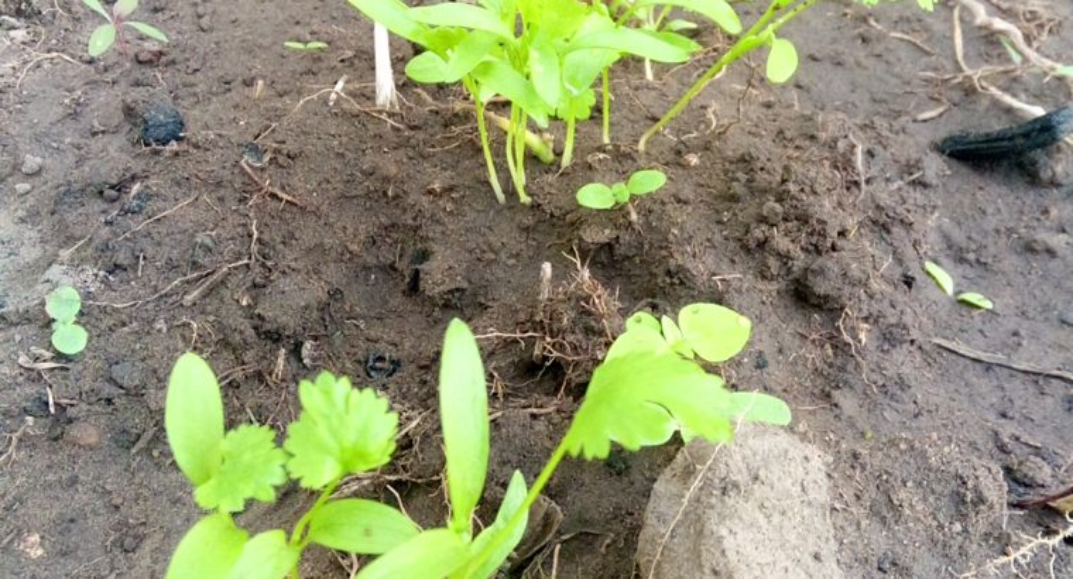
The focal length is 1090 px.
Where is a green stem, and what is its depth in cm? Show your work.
Position in the image: (521, 509)
Endpoints: (468, 576), (565, 437)
Apparent size = √((565 - 468)² + (576 - 437)²) = 169 px
Actual size ≈ 1.8 cm
Distance = focal length · actual size / apparent size = 1090 · 1.8 / 169 = 11.6 cm
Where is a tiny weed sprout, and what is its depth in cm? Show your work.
Position in the image: (620, 189)
Endpoints: (578, 202), (665, 177)
Apparent size = √((665 - 578)² + (202 - 177)²) = 91 px
Actual size ≈ 1.5 cm
Distance = focal length · actual size / apparent size = 1090 · 1.5 / 91 = 18.0 cm
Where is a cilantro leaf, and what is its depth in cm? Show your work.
Position in the image: (648, 404)
Endpoints: (573, 418), (726, 390)
Apparent size = √((726 - 573)² + (418 - 390)²) = 156 px
Actual size ≈ 1.6 cm
Distance = focal length · actual size / apparent size = 1090 · 1.6 / 156 = 11.2 cm
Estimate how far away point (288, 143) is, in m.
0.20
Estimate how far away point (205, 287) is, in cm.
17.9
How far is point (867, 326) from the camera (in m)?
0.17
